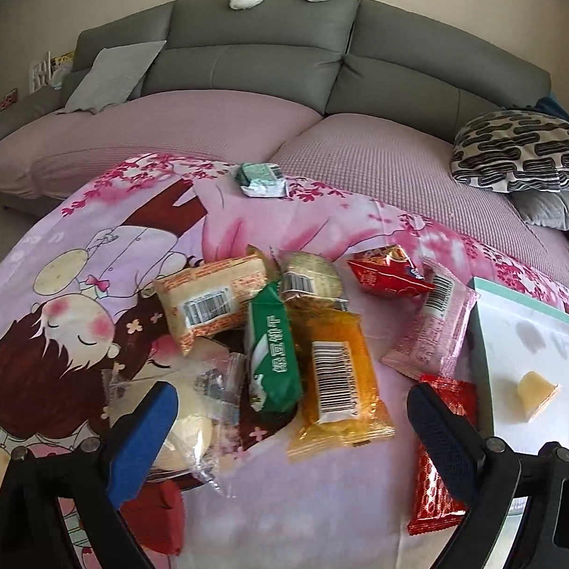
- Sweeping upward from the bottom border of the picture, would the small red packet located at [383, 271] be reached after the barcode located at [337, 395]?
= yes
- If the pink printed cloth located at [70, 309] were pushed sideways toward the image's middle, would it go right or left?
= right
